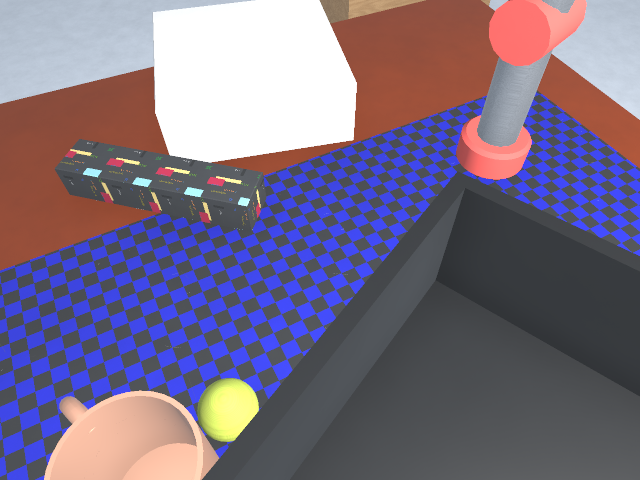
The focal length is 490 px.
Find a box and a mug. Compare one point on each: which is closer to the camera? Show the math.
Box: at (250, 79), depth ≈ 50.0 cm
Mug: at (130, 441), depth ≈ 32.1 cm
Comparison: 32.1 < 50.0
Closer to the camera: mug
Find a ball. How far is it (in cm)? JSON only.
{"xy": [226, 408], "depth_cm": 32.9}
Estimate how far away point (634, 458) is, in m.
0.344
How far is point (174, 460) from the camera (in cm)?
34.5
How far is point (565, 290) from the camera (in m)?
0.347
